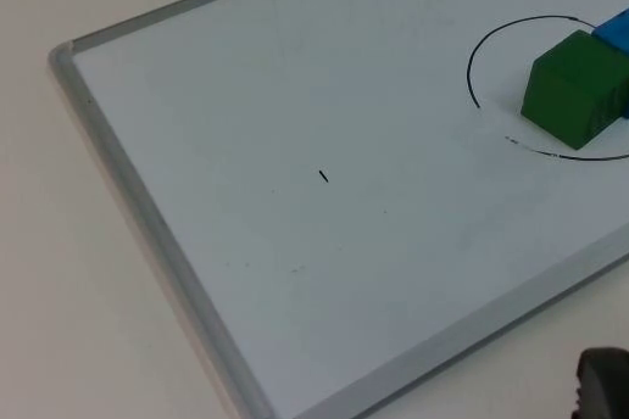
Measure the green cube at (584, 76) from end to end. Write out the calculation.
Real span ≈ 6.8 cm
Opposite edges: (551, 133), (605, 43)
Span in pixels = √((605 − 551)² + (133 − 43)²) = 105 px
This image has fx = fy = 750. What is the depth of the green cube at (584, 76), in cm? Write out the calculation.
Depth = focal length × real span ÷ span in pixels = 750 × 6.8 ÷ 105 = 48.6 cm
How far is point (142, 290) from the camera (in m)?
0.456
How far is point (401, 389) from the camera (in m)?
0.406
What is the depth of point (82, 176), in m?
0.518
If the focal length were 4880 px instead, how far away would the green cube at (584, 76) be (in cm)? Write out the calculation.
Depth = focal length × real span ÷ span in pixels = 4880 × 6.8 ÷ 105 = 316.0 cm
